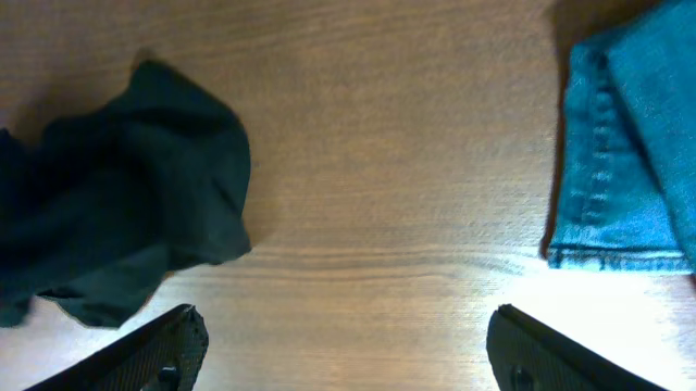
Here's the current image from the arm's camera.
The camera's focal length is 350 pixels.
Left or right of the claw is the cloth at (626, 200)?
Right

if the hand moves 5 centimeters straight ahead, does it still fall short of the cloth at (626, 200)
Yes

